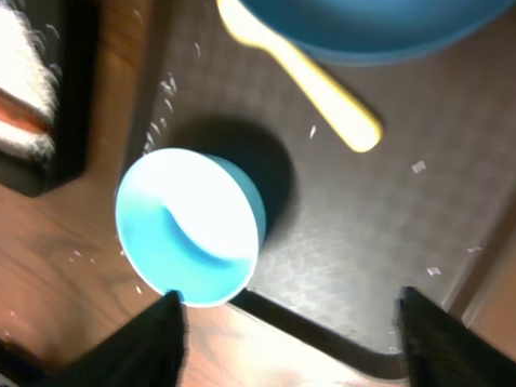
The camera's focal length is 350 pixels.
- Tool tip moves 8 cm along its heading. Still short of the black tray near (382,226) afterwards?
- Yes
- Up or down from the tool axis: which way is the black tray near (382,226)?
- It's down in the gripper's frame.
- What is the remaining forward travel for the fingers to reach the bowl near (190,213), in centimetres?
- I'd say 19.8 cm.
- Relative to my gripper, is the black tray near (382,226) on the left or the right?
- Right, as far as I can tell.
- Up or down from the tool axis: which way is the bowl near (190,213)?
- Move the gripper down.
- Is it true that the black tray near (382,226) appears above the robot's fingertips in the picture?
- Yes.
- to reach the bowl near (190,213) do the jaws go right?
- No
